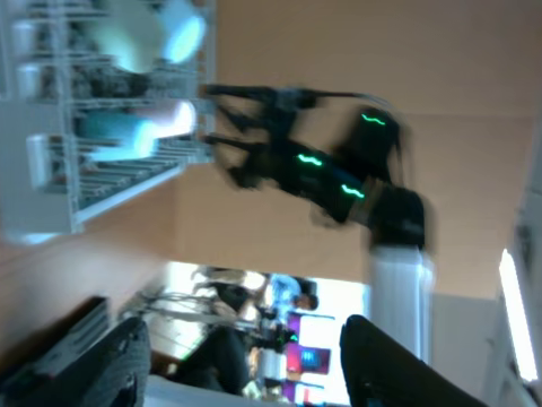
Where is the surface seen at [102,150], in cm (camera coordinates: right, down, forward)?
(-23.7, -7.3, 49.7)

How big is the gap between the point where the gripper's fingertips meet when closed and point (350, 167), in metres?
0.352

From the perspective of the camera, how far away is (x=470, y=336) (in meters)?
3.516

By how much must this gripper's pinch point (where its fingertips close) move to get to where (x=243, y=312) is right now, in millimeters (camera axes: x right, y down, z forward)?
(-206, 789, 2667)

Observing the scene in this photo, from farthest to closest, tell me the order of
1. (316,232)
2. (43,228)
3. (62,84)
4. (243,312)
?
(243,312) → (316,232) → (43,228) → (62,84)

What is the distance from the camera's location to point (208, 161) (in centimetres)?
85.4

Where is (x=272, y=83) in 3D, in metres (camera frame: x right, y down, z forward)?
(0.002, -0.267, 0.816)

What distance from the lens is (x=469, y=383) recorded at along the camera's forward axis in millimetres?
3632

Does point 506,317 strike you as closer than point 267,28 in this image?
No

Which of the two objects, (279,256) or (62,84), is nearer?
(62,84)

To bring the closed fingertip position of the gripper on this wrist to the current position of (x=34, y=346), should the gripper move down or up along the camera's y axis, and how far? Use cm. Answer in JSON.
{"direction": "down", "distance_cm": 16.2}

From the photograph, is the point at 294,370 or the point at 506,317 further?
the point at 506,317

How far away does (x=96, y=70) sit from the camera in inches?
20.50

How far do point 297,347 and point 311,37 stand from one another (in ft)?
7.554

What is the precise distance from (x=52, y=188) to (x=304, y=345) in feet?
8.396

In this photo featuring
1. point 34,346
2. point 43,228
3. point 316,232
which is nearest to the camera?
point 43,228

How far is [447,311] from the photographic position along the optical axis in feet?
11.447

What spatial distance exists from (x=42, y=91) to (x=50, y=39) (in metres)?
0.052

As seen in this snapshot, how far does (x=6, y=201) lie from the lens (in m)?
0.391

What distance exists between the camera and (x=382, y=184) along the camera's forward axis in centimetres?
41.3

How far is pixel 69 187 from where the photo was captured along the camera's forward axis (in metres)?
0.382

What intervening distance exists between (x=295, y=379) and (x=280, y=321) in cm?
45.0

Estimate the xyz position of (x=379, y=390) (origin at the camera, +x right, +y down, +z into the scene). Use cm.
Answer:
(2.1, 3.6, 7.3)

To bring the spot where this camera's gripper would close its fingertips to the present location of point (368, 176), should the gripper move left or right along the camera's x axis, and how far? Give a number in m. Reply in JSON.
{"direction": "right", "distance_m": 0.117}

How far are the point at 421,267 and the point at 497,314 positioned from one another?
3.669m

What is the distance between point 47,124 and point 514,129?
83.2 centimetres

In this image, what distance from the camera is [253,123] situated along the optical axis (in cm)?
39.7
